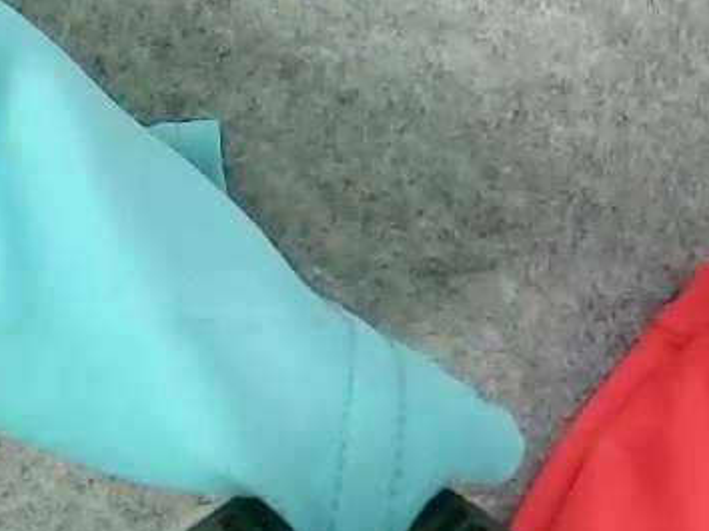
Prompt: Which one's nearer, pixel (317, 527) or pixel (445, 209)?
Response: It looks like pixel (317, 527) is nearer.

Prompt: Where along the depth axis is pixel (445, 203), counting from the camera in cm?
Response: Close to 28.2 cm.

Prompt: is pixel (505, 65) closer than 70 cm to the camera
Return a boolean.
Response: true

Prompt: What's the depth of pixel (649, 283) in this frame in cm?
Response: Around 28.9 cm.

Prompt: depth from camera for pixel (519, 273)
In cm, please.
Response: It's about 28.4 cm away.

Prompt: I want to know how far pixel (445, 203) is from pixel (619, 501). In cm, please.
Response: Somewhere around 10.6 cm.

